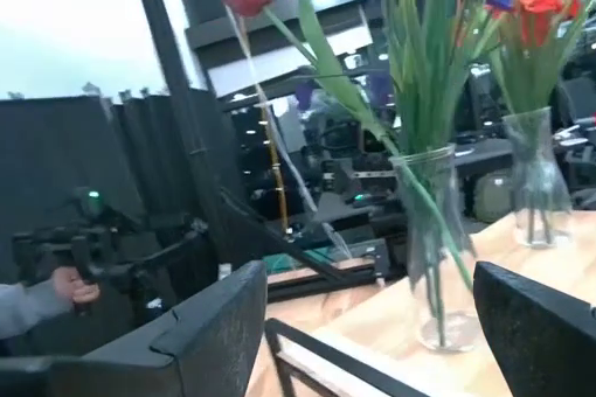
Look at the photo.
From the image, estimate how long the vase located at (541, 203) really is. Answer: 0.141 m end to end.
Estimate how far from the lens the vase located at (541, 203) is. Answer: Depth: 0.393 m.
